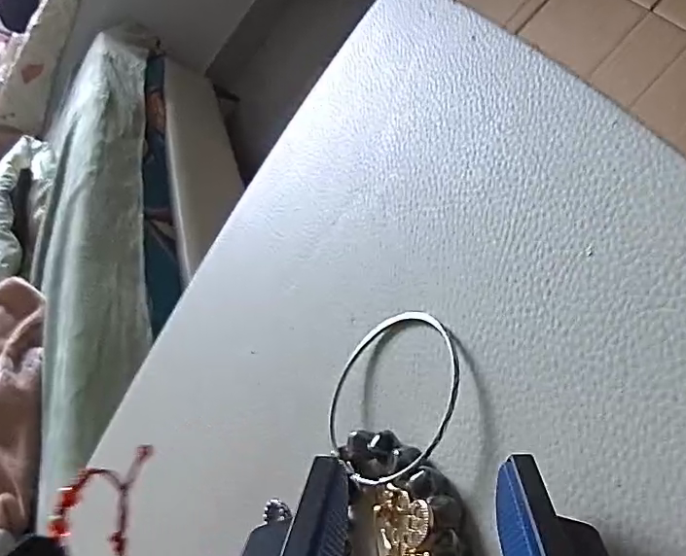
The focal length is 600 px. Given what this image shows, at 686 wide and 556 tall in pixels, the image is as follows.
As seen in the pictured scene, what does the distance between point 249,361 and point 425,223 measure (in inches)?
4.05

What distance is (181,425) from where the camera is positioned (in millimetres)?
281

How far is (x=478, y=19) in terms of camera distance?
18.8 centimetres

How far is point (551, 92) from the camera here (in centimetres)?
15.2

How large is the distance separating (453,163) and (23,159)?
1.138 m

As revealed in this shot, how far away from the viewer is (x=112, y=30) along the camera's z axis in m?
1.408

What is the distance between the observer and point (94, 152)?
0.900 meters

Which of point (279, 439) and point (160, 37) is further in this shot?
point (160, 37)

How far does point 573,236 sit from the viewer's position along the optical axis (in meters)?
0.134

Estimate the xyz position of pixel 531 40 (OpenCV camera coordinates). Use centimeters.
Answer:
(26.8, -35.6, 80.6)

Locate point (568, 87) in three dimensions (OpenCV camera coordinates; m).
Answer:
(0.059, -0.052, 0.147)

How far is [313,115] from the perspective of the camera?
263mm

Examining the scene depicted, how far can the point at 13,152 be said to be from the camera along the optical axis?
3.519ft

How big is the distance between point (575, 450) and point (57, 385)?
0.564m

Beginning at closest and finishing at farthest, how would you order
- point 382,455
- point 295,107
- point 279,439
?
point 382,455 → point 279,439 → point 295,107

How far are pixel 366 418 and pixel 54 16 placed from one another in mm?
1687

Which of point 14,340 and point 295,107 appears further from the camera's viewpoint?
point 295,107

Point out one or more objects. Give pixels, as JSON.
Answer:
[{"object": "red bracelet", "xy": [82, 500]}]
